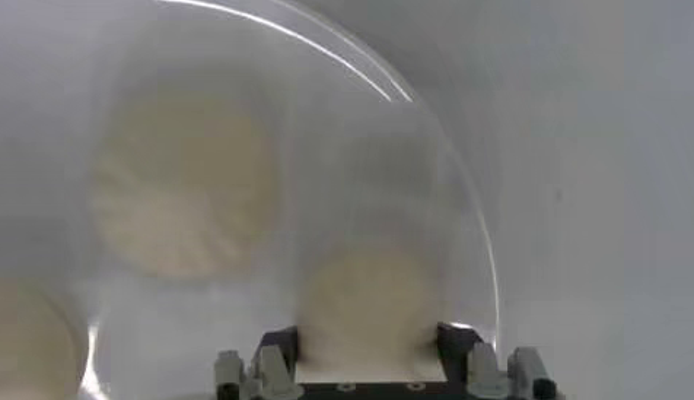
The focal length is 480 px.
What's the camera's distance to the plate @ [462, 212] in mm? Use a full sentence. The depth at the plate @ [462, 212] is 245 mm.
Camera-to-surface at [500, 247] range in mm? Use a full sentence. Looking through the camera, the surface at [500, 247] is about 261 mm away.
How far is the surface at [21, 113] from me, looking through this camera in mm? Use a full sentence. From where the picture was taken, the surface at [21, 113] is about 201 mm away.
